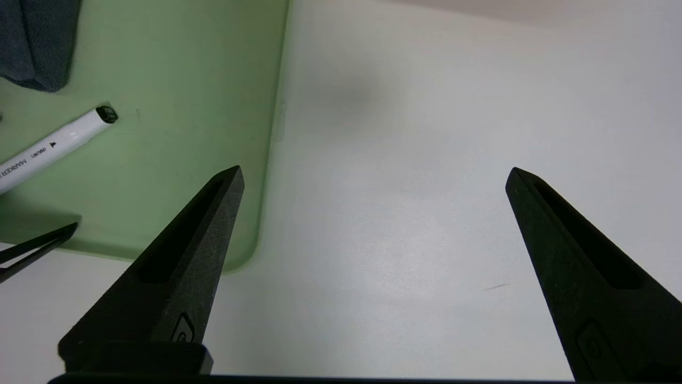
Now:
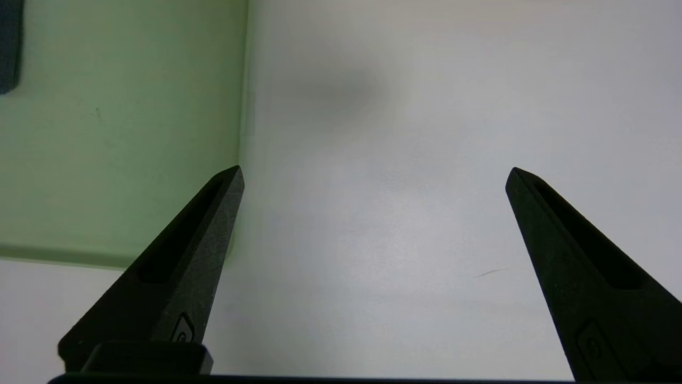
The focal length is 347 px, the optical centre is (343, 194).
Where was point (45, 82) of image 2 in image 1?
[92, 82]
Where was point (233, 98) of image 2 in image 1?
[265, 106]
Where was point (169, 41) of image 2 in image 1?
[209, 50]
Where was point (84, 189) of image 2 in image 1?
[118, 183]
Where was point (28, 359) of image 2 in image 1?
[51, 345]
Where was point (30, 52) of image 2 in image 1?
[82, 54]
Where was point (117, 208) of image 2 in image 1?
[147, 203]
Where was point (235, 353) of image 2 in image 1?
[248, 351]
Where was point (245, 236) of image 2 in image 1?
[267, 237]
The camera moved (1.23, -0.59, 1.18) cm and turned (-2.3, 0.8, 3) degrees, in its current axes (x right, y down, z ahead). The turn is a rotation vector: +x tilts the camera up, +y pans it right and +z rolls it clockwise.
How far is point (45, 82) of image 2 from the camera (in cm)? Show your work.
Match in image 1: (92, 82)
Lens distortion: small
With the camera's turn undone = (92, 82) rotated by (2.3, -0.8, -3) degrees = (75, 79)
Disparity in x = 75 - 45 = 30 px
Pixels from centre = 75 - 343 = -268 px
Depth = (focal length × move right - pixels from centre × move ahead) / disparity = (347 × 1.23 - (-268) × 1.18) / 30 = (426.81 - (-316.24)) / 30 = 743.05 / 30 = 24.8 cm
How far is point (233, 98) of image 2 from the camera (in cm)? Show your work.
Match in image 1: (265, 106)
Lens distortion: small
With the camera's turn undone = (265, 106) rotated by (2.3, -0.8, -3) degrees = (254, 95)
Disparity in x = 254 - 233 = 21 px
Pixels from centre = 254 - 343 = -89 px
Depth = (focal length × move right - pixels from centre × move ahead) / disparity = (347 × 1.23 - (-89) × 1.18) / 21 = (426.81 - (-105.02)) / 21 = 531.83 / 21 = 25.3 cm
